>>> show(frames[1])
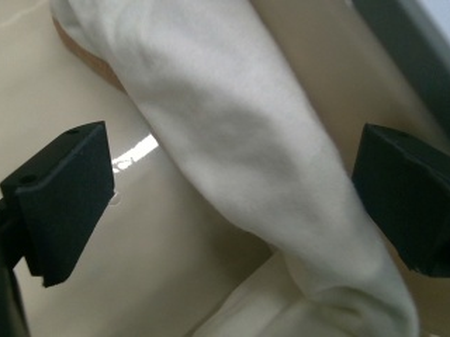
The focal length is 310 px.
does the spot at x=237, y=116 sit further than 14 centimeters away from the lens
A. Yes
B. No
B.
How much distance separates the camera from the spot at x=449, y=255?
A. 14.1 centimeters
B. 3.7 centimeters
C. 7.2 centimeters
C.
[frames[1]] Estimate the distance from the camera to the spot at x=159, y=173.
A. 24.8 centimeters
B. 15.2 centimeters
B.
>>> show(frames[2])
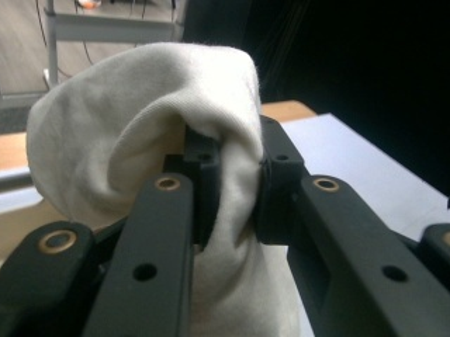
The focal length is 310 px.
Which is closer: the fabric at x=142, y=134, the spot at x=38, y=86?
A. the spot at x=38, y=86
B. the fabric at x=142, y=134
B.
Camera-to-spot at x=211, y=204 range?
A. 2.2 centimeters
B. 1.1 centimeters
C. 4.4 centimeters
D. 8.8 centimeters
D.
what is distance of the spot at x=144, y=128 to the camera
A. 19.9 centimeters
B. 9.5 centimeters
B.
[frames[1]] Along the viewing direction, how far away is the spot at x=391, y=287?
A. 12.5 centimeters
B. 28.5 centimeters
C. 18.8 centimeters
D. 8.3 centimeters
D.
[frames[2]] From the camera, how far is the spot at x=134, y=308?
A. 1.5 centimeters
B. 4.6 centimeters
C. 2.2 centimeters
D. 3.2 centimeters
B.
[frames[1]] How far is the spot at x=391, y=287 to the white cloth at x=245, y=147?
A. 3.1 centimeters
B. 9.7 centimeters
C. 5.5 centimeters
C.
